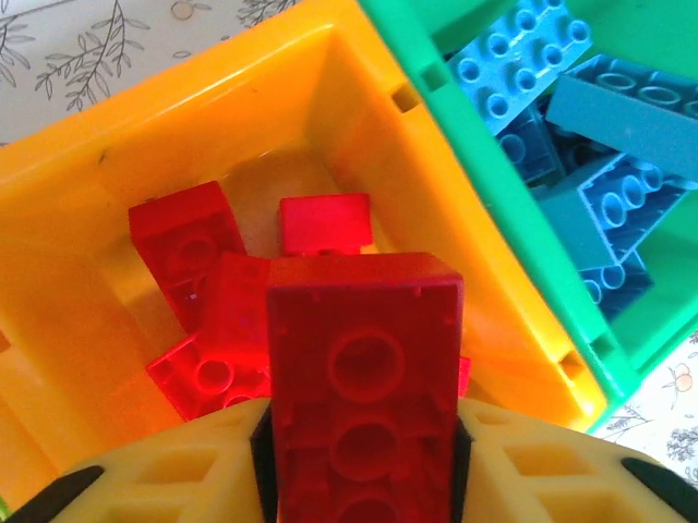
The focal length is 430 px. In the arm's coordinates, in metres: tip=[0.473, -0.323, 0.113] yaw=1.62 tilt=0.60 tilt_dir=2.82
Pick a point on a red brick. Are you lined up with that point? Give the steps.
Red brick: at (365, 376)
Where the gripper would land if lowered vertically: (360, 417)
Error right in the image ≈ -0.004 m
Error up in the image ≈ 0.012 m
Image right, in the arm's axes = (cos(yaw), sin(yaw)) = (cos(1.62), sin(1.62)) = (-0.049, 0.999)
Image up, in the arm's axes = (-sin(yaw), cos(yaw)) = (-0.999, -0.049)
Move = error right × image right + error up × image up = -0.004 × (-0.049, 0.999) + 0.012 × (-0.999, -0.049) = (-0.012, -0.005) m
Target = tip + move = (0.473, -0.323) + (-0.012, -0.005) = (0.461, -0.328) m
Length of the move = √((-0.012)² + (-0.005)²) = 0.013 m
Lined up (within 0.02 m)? 0.013 < 0.02, so yes
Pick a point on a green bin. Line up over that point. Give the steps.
Green bin: at (510, 204)
Where the gripper would land if lowered vertically: (360, 417)
Error right in the image ≈ 0.046 m
Error up in the image ≈ 0.052 m
Image right, in the arm's axes = (cos(yaw), sin(yaw)) = (cos(1.62), sin(1.62)) = (-0.049, 0.999)
Image up, in the arm's axes = (-sin(yaw), cos(yaw)) = (-0.999, -0.049)
Move = error right × image right + error up × image up = 0.046 × (-0.049, 0.999) + 0.052 × (-0.999, -0.049) = (-0.054, 0.043) m
Target = tip + move = (0.473, -0.323) + (-0.054, 0.043) = (0.419, -0.280) m
Length of the move = √((-0.054)² + 0.043²) = 0.069 m
Lined up before the move (within 0.02 m)? 0.069 ≥ 0.02, so no
